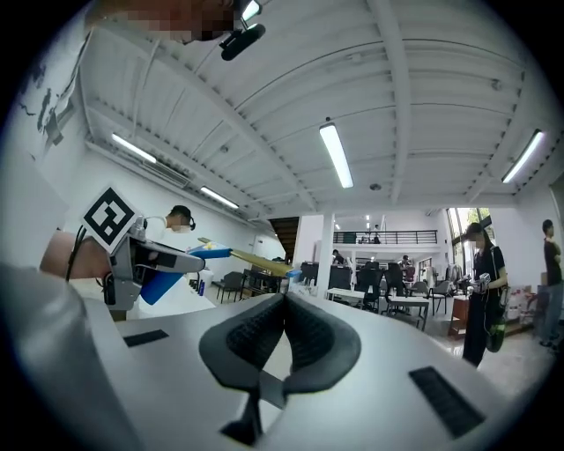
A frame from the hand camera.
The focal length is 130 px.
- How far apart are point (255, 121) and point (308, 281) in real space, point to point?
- About 3.46 m apart.
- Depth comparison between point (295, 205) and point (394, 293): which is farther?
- I'd go with point (295, 205).
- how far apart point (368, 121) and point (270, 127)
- About 1.40 m.
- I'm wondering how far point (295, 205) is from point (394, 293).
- It's about 3.44 m.
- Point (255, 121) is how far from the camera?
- 1.68 m, roughly.
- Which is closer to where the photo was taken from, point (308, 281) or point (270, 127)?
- Point (270, 127) is in front.
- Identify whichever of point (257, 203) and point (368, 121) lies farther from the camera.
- The more distant is point (257, 203).
